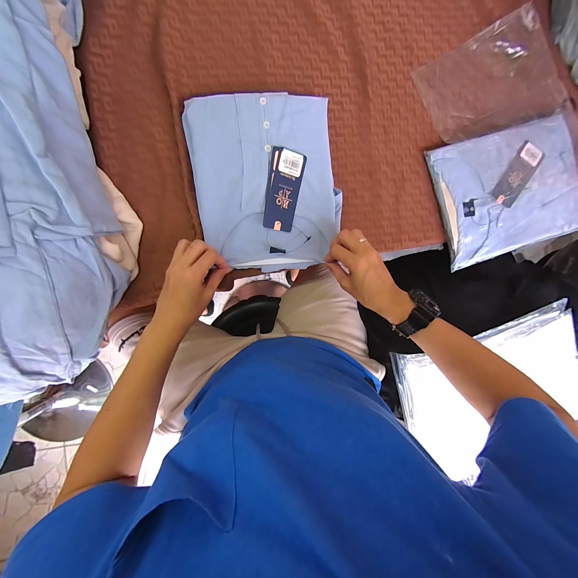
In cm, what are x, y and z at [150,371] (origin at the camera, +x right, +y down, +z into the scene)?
(-17.7, 10.6, 31.1)

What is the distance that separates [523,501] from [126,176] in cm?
56.3

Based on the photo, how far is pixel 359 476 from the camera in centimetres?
20.9

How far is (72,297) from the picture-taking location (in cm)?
31.3

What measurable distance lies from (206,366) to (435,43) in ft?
2.360

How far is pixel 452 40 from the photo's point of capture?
433mm

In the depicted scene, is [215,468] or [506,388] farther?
[506,388]

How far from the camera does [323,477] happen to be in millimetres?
211

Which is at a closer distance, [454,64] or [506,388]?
[506,388]

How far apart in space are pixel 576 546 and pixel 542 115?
0.623 meters

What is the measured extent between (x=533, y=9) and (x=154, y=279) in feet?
2.553

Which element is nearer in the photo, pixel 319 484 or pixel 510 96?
pixel 319 484

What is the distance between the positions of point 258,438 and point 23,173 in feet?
1.244

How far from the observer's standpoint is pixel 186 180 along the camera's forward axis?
1.227 ft

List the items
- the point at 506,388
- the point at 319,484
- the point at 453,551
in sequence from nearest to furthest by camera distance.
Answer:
the point at 453,551 < the point at 319,484 < the point at 506,388

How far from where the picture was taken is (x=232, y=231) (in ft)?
1.235

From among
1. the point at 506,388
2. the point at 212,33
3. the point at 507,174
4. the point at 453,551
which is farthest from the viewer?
the point at 507,174

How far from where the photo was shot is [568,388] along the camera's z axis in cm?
46.8

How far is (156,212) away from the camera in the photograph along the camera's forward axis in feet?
1.264

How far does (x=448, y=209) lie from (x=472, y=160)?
93 millimetres

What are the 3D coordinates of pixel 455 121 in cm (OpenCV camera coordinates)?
(30.3, -30.5, 44.2)

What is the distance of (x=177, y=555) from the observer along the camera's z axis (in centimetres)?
19.3

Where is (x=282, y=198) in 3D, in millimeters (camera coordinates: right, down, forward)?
(-10, -140, 376)
